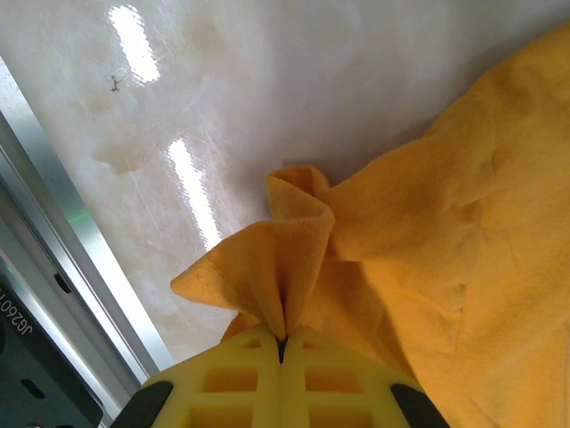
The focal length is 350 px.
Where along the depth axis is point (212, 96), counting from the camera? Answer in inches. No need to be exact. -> The camera is 4 in from point (212, 96).
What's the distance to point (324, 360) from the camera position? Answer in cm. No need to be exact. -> Estimated at 7 cm.
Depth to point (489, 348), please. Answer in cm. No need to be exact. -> 15 cm, roughly.
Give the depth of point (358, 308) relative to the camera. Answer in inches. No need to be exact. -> Somewhere near 5 in.
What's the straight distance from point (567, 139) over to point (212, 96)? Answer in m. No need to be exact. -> About 0.11 m.
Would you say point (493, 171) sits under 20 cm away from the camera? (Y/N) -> Y.
